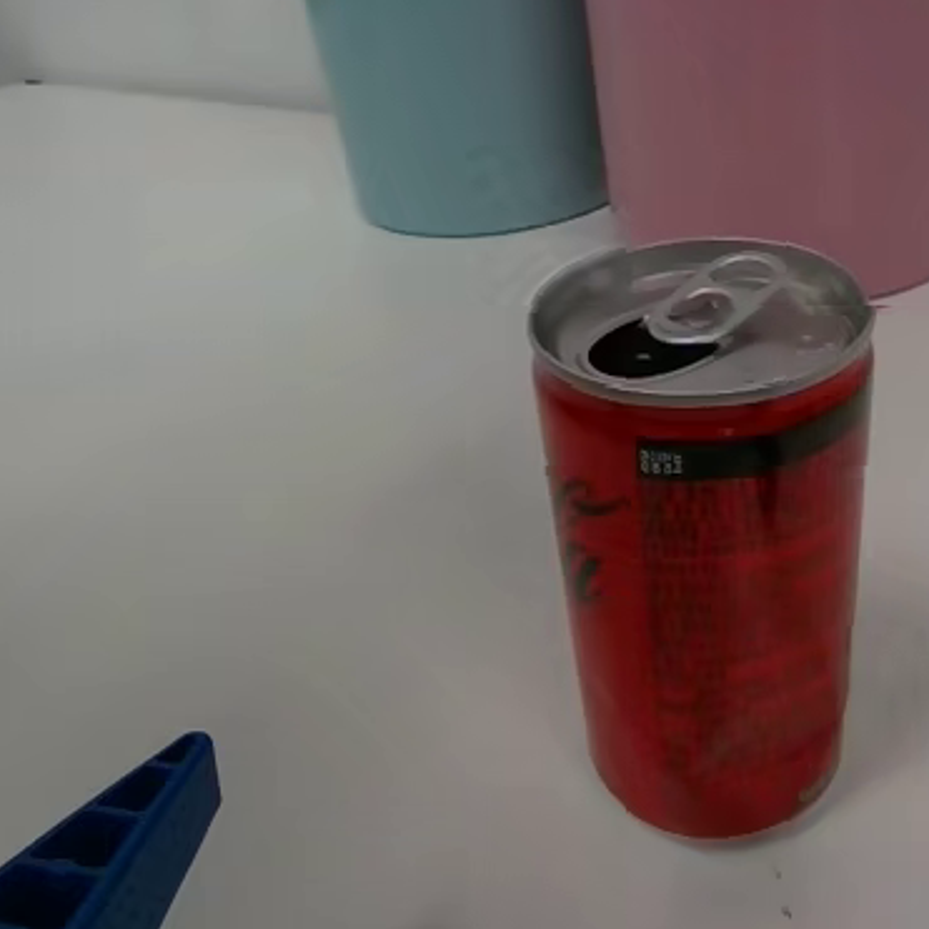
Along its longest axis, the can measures 4.3 inches.
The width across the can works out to 1.9 inches.
